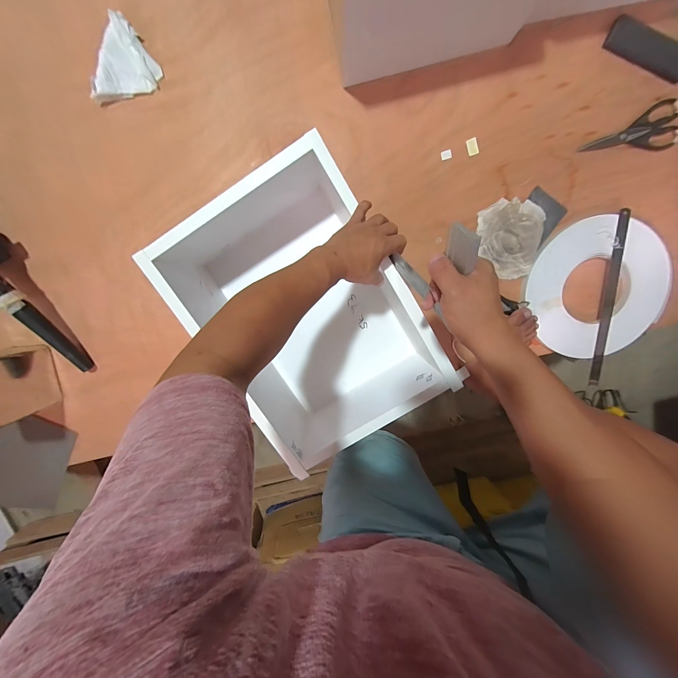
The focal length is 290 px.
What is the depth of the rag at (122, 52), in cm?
60.2
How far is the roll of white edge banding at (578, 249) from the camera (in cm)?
70.4
